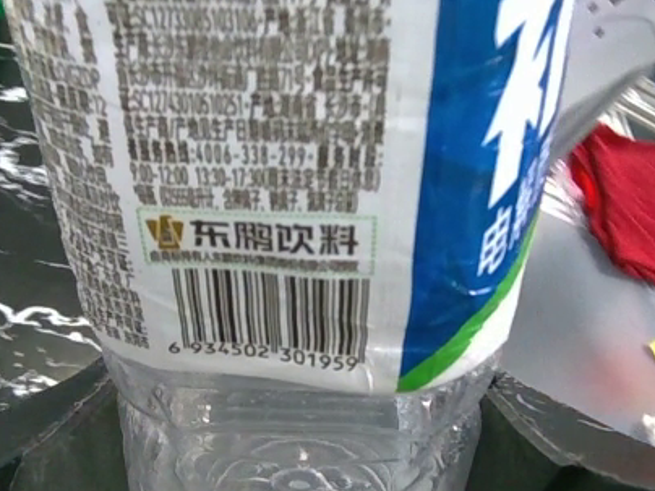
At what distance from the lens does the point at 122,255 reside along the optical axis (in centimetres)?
6.9

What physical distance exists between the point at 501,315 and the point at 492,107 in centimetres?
2.9

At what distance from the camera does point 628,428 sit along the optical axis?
649 millimetres

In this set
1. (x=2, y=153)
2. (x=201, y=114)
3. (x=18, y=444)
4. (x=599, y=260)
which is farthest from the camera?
(x=599, y=260)

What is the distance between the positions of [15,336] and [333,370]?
0.40 metres

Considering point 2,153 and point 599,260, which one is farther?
point 599,260

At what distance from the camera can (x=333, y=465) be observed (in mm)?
93

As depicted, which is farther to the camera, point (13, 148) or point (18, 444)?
point (13, 148)

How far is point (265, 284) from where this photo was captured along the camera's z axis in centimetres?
7.0

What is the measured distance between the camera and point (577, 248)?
0.82 metres

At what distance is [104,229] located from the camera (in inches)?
2.67

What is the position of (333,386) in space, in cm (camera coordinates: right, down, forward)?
(0.1, 1.8, 8.0)

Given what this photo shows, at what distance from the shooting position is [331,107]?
58 mm

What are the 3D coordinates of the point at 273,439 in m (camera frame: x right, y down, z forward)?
(-0.008, 0.028, 0.090)

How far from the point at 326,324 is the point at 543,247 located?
0.76 meters

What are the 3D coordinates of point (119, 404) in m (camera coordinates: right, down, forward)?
(-0.035, 0.026, 0.103)

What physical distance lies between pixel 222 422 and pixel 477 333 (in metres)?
0.04

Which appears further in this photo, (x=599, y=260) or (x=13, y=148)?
(x=599, y=260)

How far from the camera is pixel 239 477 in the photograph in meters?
0.10

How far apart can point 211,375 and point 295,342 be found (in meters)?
0.01

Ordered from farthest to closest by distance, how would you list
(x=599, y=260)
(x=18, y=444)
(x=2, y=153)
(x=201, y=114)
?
(x=599, y=260)
(x=2, y=153)
(x=18, y=444)
(x=201, y=114)

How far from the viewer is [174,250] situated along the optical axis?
2.68 inches

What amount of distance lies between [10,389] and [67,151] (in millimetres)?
386
